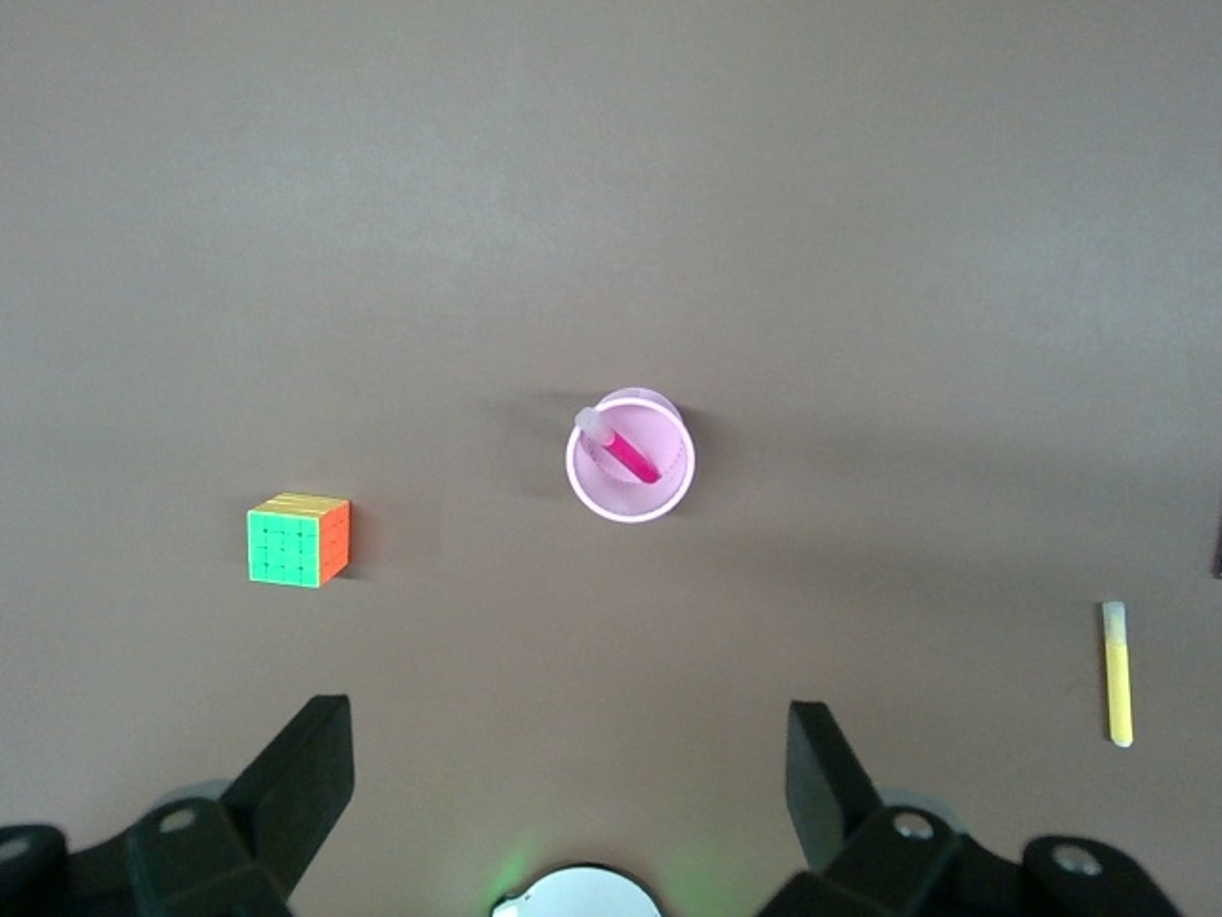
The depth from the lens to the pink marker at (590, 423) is 50.7cm.
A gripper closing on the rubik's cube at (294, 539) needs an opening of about 7.8cm.
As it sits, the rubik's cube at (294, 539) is 5.8cm tall.
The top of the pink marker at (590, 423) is 10.4cm above the table.
